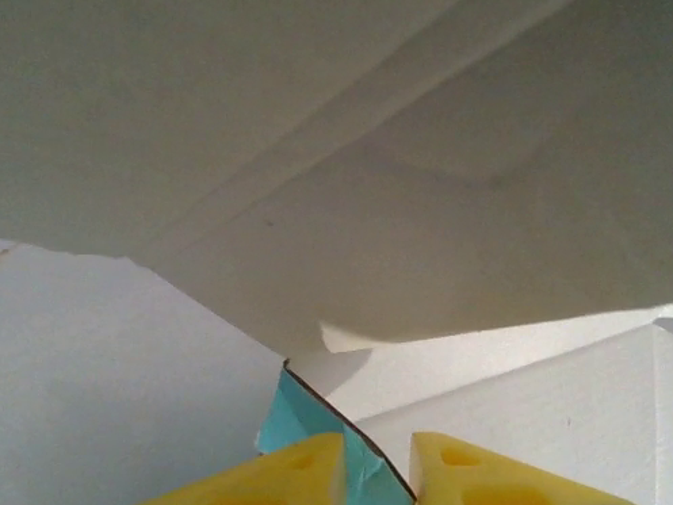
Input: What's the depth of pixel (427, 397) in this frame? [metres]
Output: About 0.216 metres
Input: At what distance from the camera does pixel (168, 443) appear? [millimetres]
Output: About 179 millimetres
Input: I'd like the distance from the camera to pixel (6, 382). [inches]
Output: About 6.5 inches
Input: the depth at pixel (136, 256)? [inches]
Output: About 7.6 inches
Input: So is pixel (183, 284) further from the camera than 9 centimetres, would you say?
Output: Yep
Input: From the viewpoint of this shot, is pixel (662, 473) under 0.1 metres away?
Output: Nope
